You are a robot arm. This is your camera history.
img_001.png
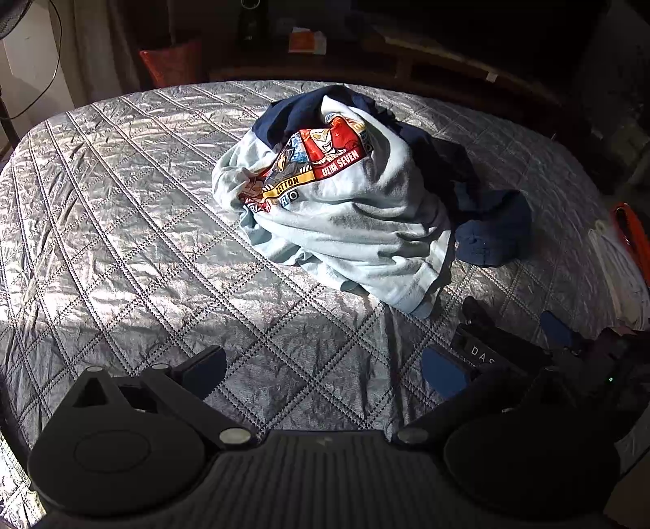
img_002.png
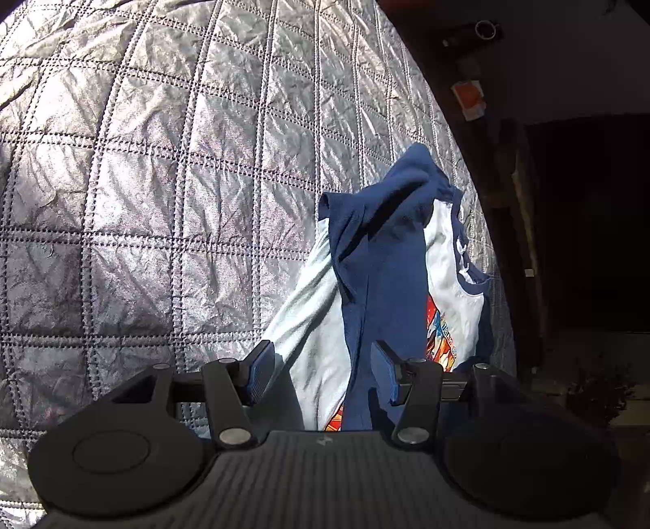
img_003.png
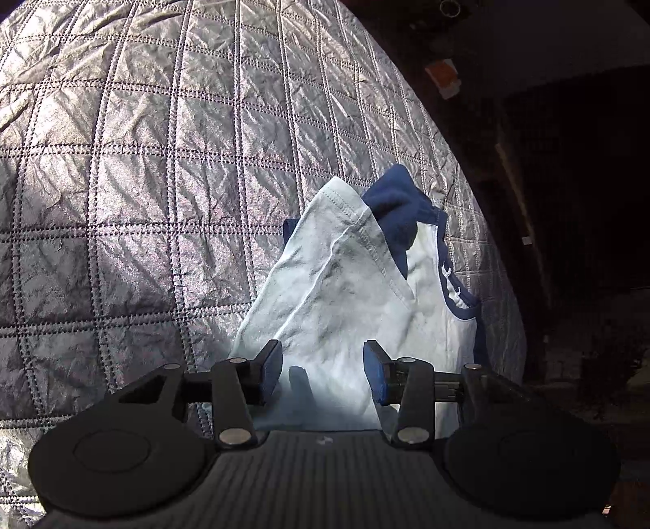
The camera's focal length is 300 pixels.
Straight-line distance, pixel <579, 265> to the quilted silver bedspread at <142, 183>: 155.0 centimeters.
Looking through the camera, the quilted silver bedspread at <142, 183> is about 15.2 centimeters away.
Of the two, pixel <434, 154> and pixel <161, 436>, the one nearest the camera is pixel <161, 436>.
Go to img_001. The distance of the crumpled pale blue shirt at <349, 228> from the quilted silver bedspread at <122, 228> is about 23.1 centimeters.
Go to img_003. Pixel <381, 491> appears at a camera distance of 4.4 centimeters.
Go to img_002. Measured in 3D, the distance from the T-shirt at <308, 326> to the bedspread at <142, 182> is 13.8 centimeters.
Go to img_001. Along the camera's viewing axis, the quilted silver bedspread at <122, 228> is 26.4 centimeters out.
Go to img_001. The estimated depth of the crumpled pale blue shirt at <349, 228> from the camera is 25.0 centimeters.
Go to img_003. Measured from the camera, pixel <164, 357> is 15.3 centimeters away.
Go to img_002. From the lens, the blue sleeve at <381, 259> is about 25.4 centimeters away.
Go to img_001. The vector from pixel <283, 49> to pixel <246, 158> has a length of 85.1 centimeters.
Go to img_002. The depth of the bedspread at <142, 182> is 13.5 centimeters.
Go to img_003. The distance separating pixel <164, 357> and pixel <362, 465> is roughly 14.1 centimeters.
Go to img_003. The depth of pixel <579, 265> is 102.5 centimeters.
